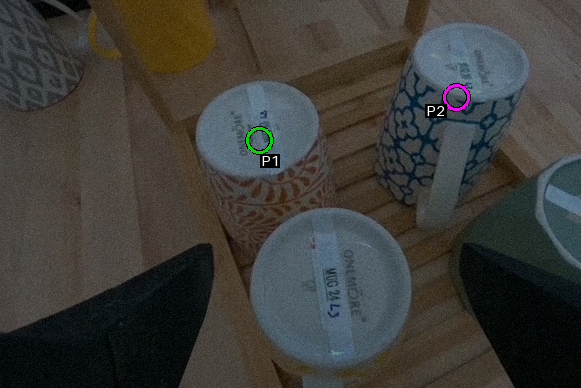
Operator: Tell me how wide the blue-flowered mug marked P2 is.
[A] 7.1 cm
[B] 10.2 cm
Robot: [A] 7.1 cm
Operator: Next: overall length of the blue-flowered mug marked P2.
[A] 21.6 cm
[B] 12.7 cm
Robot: [B] 12.7 cm
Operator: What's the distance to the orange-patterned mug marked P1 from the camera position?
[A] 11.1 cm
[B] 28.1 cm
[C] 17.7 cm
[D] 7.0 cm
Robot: [C] 17.7 cm
